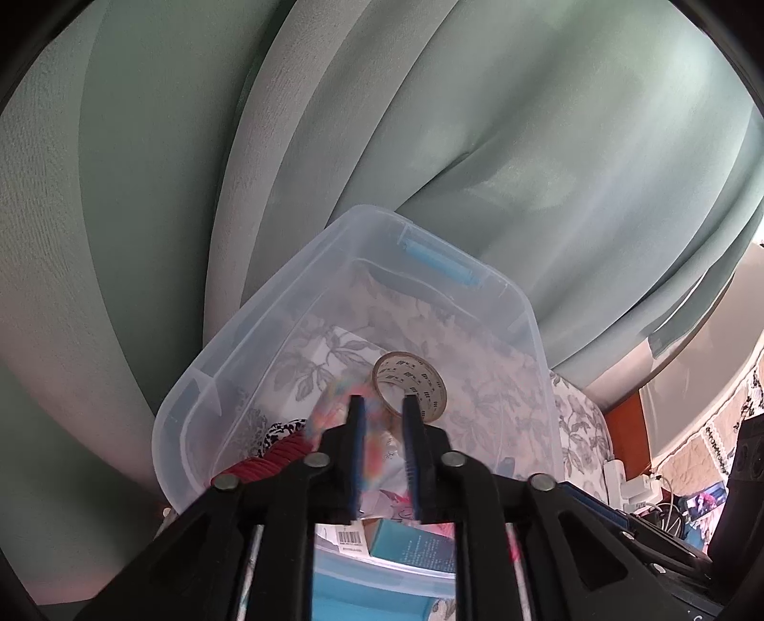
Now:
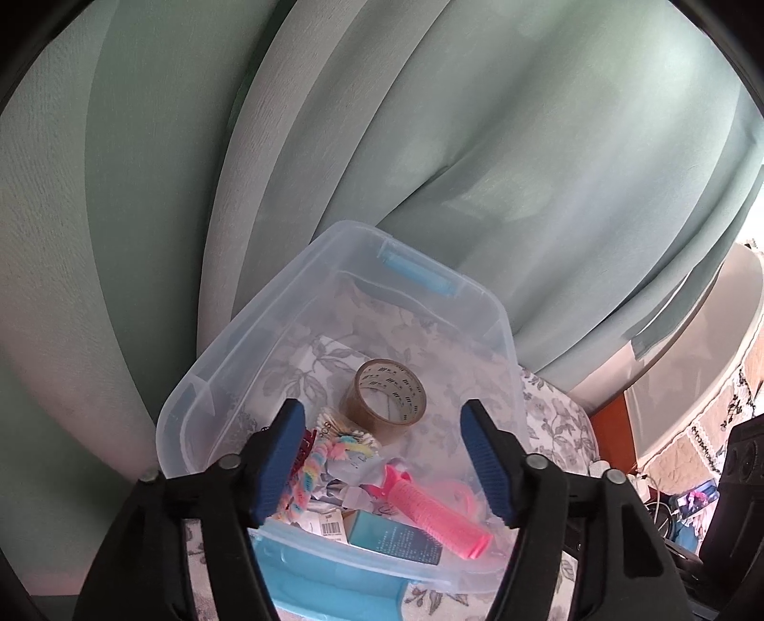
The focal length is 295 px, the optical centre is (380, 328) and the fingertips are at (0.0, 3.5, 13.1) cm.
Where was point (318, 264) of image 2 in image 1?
[333, 251]
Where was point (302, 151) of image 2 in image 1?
[318, 129]
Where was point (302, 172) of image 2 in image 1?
[318, 152]
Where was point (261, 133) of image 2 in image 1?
[277, 105]
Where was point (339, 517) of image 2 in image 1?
[359, 526]
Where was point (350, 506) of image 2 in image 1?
[369, 511]
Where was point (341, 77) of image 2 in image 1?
[362, 52]
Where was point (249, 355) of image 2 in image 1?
[258, 347]
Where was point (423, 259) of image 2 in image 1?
[446, 247]
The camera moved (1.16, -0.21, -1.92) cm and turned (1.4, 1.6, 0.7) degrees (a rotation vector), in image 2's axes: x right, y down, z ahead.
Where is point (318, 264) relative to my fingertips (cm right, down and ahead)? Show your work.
In image 1: (333, 251)
Lens distortion: small
With the camera's turn undone = (333, 251) rotated by (-1.4, -1.6, -0.7) degrees = (324, 259)
Parallax in x = 324 - 318 = 6 px, too small to triangulate
Depth ≈ 25.6 cm
Right of the camera ≈ -5.6 cm
Down from the camera ≈ -5.8 cm
From the fingertips = (right, down, depth) - fingertips = (-5.6, -5.8, 25.6) - (0.0, 3.5, 13.1) = (-5.6, -9.3, 12.5) cm
Would the fingertips close on that exact spot? no
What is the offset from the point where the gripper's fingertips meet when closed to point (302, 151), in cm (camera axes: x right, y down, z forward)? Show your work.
In image 1: (318, 129)
Lens distortion: too large to triangulate
Depth ≈ 23.1 cm
Right of the camera ≈ -7.3 cm
Down from the camera ≈ -16.5 cm
From the fingertips = (right, down, depth) - fingertips = (-7.3, -16.5, 23.1) - (0.0, 3.5, 13.1) = (-7.3, -20.0, 10.0) cm
Would the fingertips close on that exact spot? no
